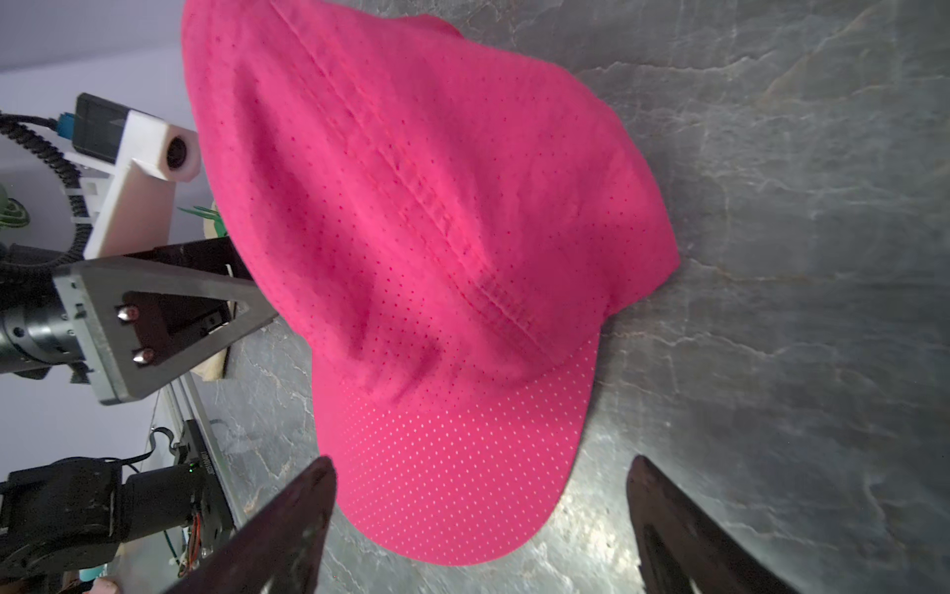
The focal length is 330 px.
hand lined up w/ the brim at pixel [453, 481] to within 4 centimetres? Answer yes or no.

no

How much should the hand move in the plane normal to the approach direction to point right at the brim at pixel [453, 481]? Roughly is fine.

1 centimetre to the left and 7 centimetres down

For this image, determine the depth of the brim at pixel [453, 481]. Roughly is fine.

17 centimetres

